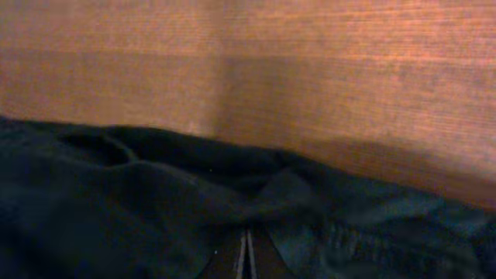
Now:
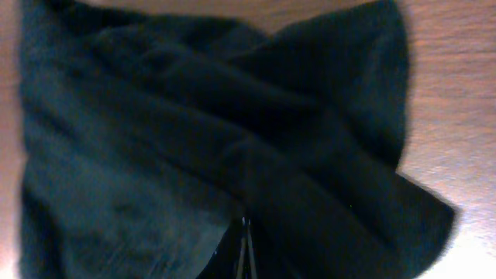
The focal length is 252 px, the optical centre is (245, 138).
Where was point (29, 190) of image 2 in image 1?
out of view
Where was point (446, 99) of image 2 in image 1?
out of view
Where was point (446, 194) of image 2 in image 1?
out of view
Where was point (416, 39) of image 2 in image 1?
out of view
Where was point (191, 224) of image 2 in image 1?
out of view
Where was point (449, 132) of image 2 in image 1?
out of view
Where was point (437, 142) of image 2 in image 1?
out of view
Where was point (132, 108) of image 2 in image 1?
out of view
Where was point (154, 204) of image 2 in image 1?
out of view
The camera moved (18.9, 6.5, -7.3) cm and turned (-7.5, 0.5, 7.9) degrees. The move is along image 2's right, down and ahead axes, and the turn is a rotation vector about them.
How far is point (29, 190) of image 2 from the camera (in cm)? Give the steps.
In image 1: out of view, so can't triangulate
Depth by eye ≈ 20.7 cm
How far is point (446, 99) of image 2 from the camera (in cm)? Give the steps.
In image 1: out of view, so can't triangulate
Depth by eye ≈ 11.8 cm
